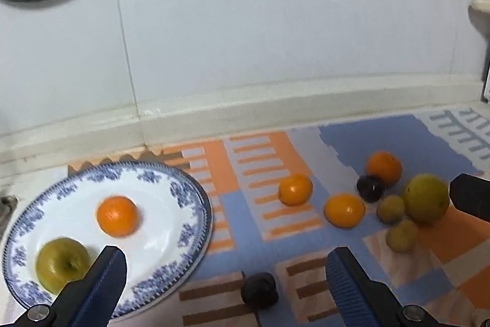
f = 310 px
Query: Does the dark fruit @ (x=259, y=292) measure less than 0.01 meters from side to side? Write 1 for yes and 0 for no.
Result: 0
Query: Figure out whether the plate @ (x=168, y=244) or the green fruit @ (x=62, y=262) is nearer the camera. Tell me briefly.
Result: The green fruit is in front.
